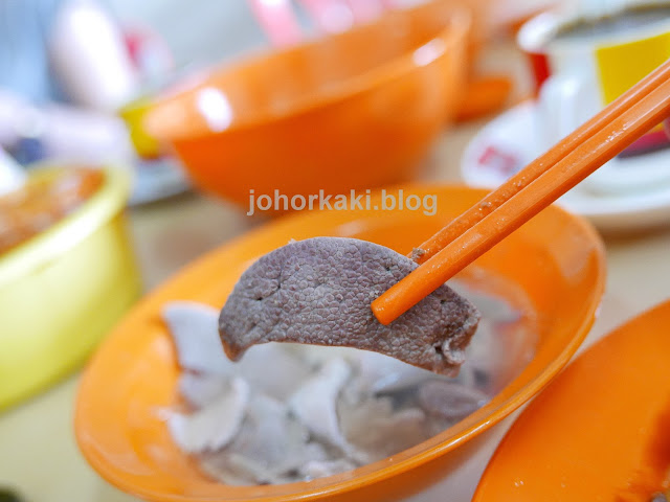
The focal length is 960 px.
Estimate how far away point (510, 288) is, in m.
0.292
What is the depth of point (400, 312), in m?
0.244
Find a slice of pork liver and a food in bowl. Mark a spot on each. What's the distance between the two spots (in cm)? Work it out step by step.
Slice of pork liver: at (342, 304), depth ~ 24.8 cm
Food in bowl: at (320, 397), depth ~ 28.3 cm
Offset across the image ~ 3.0 cm
Depth offset = 28.3 - 24.8 = 3.5 cm
Straight-line distance = sqrt(offset across the image**2 + depth offset**2) = sqrt(3.0**2 + 3.5**2) = 4.6 cm
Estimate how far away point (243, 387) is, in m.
0.297
